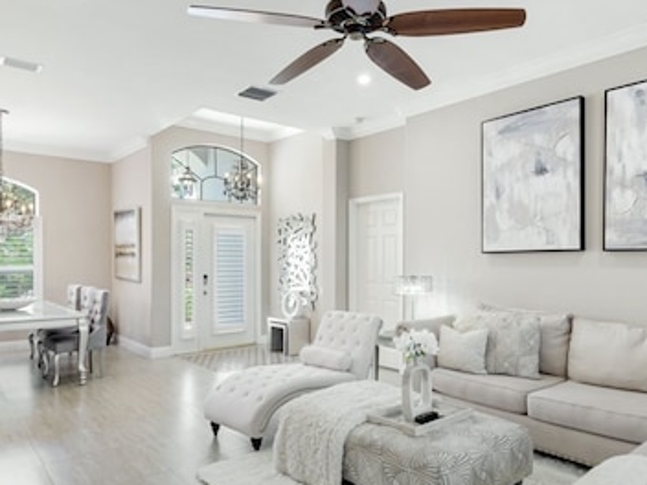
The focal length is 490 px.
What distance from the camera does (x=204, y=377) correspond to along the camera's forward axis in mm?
5517

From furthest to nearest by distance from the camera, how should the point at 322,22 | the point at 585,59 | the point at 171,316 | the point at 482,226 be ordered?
1. the point at 171,316
2. the point at 482,226
3. the point at 585,59
4. the point at 322,22

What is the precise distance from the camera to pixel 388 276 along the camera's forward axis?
5944 millimetres

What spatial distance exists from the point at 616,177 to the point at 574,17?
1185mm

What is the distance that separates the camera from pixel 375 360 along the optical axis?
4.33 metres

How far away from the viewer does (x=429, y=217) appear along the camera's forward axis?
5.14 meters

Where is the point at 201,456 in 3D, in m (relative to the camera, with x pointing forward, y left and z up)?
(3.28, 0.81, -1.44)

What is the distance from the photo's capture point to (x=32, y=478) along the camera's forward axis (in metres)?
3.01

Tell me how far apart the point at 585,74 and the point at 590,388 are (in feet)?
8.04

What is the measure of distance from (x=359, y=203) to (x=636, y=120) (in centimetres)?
337

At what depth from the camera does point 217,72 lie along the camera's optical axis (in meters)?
4.47

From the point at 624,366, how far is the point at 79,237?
24.4 feet

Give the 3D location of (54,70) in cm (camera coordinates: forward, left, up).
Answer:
(457, 234, 149)

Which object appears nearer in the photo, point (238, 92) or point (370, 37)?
point (370, 37)

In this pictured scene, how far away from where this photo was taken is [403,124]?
573 centimetres

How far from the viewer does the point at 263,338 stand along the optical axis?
25.7ft

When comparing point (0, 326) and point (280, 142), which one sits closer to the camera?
point (0, 326)

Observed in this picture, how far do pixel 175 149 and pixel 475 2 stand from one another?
488cm

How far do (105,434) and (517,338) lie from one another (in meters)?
3.17

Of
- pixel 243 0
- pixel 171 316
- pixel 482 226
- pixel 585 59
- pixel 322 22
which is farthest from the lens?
pixel 171 316

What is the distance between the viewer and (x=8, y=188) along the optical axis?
7.37m

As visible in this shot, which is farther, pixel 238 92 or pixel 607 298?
pixel 238 92

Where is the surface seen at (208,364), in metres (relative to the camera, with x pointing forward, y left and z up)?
(6.20, 1.42, -1.55)
